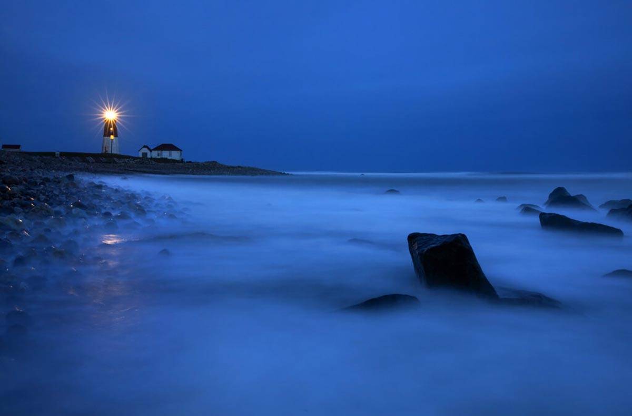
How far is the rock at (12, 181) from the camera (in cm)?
623.0
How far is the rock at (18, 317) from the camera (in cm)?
239.3
